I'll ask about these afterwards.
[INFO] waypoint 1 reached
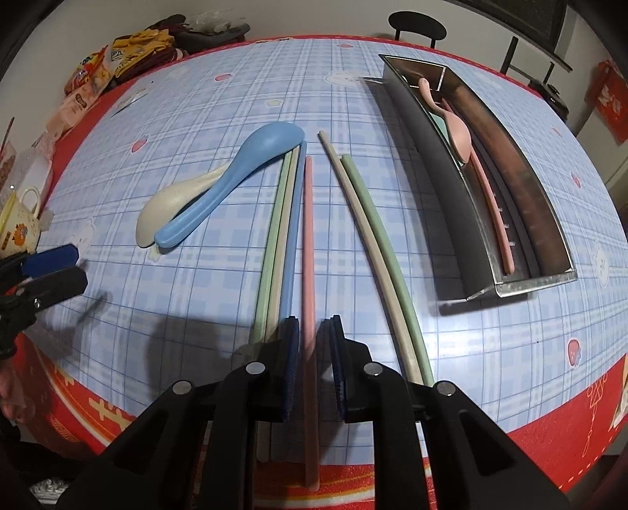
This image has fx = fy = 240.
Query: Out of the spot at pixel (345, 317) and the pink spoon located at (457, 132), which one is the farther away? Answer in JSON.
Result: {"estimate": "pink spoon located at (457, 132)"}
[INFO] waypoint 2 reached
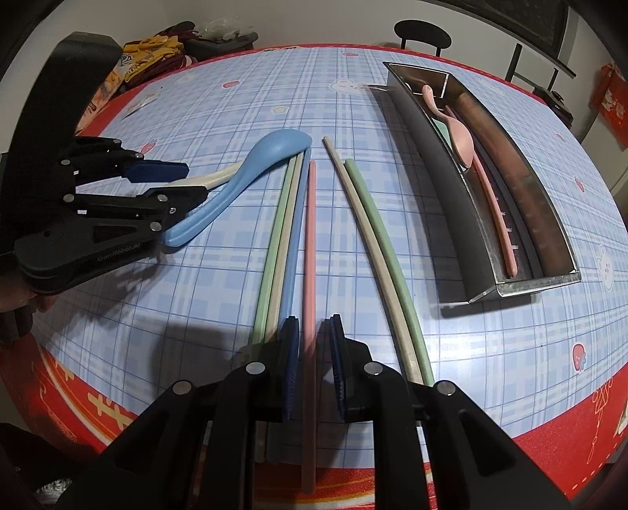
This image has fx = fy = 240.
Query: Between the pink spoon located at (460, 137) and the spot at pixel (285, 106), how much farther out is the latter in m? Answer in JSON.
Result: {"estimate_m": 0.069}
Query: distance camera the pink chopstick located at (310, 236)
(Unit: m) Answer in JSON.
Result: {"estimate_m": 0.153}
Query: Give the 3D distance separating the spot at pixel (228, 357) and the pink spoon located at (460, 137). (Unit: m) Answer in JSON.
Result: {"estimate_m": 0.244}
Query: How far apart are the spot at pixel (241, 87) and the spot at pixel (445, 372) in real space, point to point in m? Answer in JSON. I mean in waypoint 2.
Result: {"estimate_m": 0.397}
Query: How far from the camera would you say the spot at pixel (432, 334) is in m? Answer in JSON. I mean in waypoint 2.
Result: {"estimate_m": 0.124}
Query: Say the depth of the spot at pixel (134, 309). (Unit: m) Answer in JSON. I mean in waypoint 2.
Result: {"estimate_m": 0.141}
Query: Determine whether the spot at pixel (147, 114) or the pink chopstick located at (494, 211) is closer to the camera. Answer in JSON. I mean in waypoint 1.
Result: {"estimate": "pink chopstick located at (494, 211)"}
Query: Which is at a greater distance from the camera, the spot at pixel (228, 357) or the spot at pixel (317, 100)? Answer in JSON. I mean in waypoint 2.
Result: {"estimate": "spot at pixel (317, 100)"}
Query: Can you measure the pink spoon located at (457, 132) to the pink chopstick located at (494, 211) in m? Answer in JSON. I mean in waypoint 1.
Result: {"estimate_m": 0.075}
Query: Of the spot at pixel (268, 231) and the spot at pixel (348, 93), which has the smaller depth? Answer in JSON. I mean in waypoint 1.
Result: {"estimate": "spot at pixel (268, 231)"}
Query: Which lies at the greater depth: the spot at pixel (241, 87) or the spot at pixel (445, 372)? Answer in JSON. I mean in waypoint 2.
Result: {"estimate": "spot at pixel (241, 87)"}
